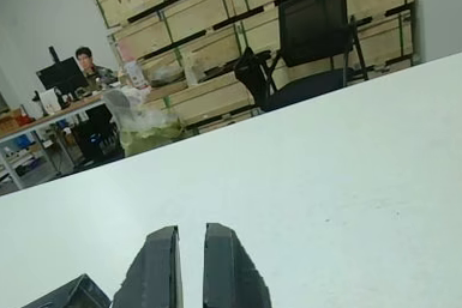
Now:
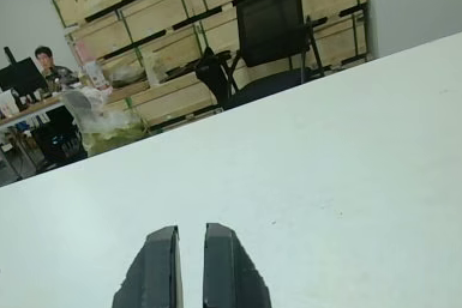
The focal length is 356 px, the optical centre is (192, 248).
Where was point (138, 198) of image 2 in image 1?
[176, 196]
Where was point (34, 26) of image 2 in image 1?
[78, 27]
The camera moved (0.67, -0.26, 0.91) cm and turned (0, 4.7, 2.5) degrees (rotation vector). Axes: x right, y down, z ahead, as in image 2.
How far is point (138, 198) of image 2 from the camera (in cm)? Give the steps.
Match in image 1: (176, 196)
Lens distortion: small
Without the rotation = (176, 196) rotated by (0, -4.7, -2.5) degrees = (144, 197)
Disparity in x = 144 - 138 = 6 px, too small to triangulate
Depth by eye: about 42.8 cm
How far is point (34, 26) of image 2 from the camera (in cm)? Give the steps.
Match in image 1: (78, 27)
Lens distortion: small
Without the rotation = (78, 27) rotated by (0, -4.7, -2.5) degrees = (35, 26)
Disparity in x = 35 - 34 = 1 px, too small to triangulate
Depth by eye: about 360.9 cm
